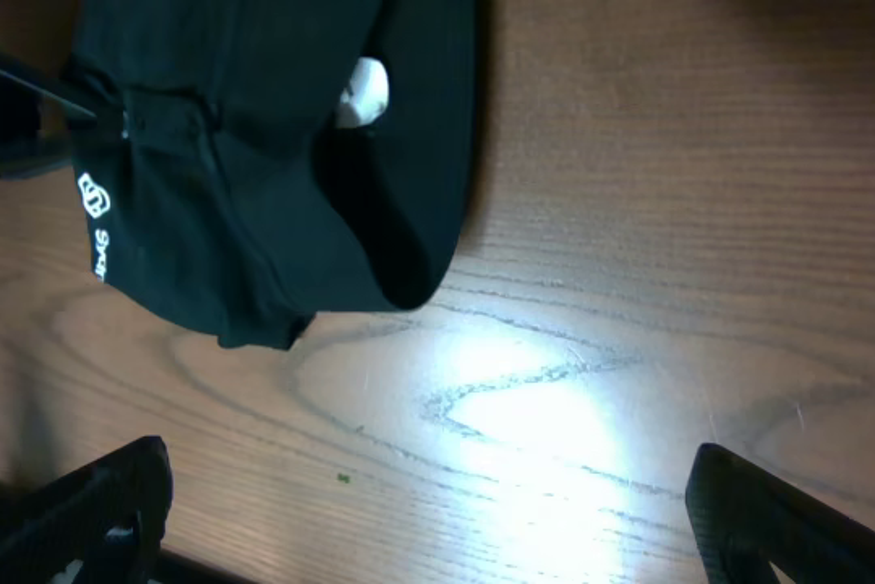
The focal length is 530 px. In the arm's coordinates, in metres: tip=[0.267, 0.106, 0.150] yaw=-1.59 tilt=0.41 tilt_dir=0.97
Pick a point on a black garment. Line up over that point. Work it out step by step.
Black garment: at (273, 163)
Spot straight below the gripper: (550, 296)
Error right in the image ≈ -0.129 m
Error up in the image ≈ 0.061 m
Image right, in the arm's axes = (cos(yaw), sin(yaw)) = (cos(-1.59), sin(-1.59)) = (-0.019, -1.000)
Image up, in the arm's axes = (-sin(yaw), cos(yaw)) = (1.000, -0.019)
Move = error right × image right + error up × image up = -0.129 × (-0.019, -1.000) + 0.061 × (1.000, -0.019) = (0.063, 0.128) m
Goal = tip + move = (0.267, 0.106) + (0.063, 0.128) = (0.330, 0.234) m
Length of the move = √(0.063² + 0.128²) = 0.143 m
Lined up to begin with (within 0.02 m)? 0.143 ≥ 0.02, so no
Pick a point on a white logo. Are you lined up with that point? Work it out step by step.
White logo: at (91, 198)
Spot straight below the gripper: (550, 296)
Error right in the image ≈ -0.249 m
Error up in the image ≈ 0.042 m
Image right, in the arm's axes = (cos(yaw), sin(yaw)) = (cos(-1.59), sin(-1.59)) = (-0.019, -1.000)
Image up, in the arm's axes = (-sin(yaw), cos(yaw)) = (1.000, -0.019)
Move = error right × image right + error up × image up = -0.249 × (-0.019, -1.000) + 0.042 × (1.000, -0.019) = (0.047, 0.248) m
Goal = tip + move = (0.267, 0.106) + (0.047, 0.248) = (0.314, 0.354) m
Length of the move = √(0.047² + 0.248²) = 0.252 m
Lined up (within 0.02 m)? 0.252 ≥ 0.02, so no
